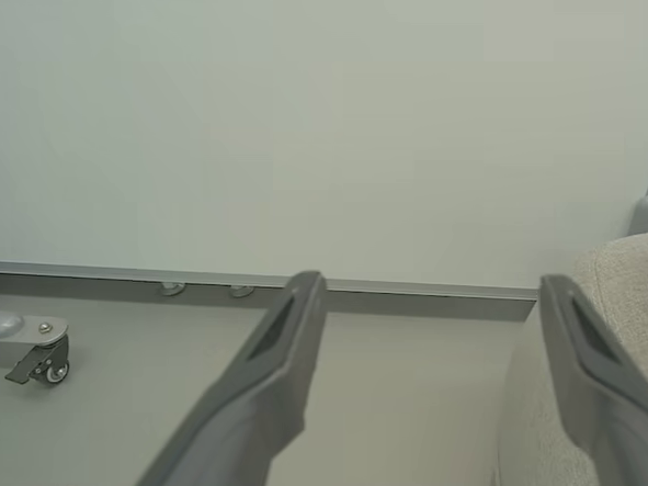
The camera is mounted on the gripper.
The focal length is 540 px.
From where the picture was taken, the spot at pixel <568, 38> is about 0.531 m away.
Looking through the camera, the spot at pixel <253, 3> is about 0.576 m away.
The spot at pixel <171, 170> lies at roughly 0.709 m from the camera.
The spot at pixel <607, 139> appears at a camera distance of 0.578 m.
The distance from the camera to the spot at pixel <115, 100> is 0.666 m.
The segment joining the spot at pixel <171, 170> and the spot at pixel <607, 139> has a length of 0.530 m.
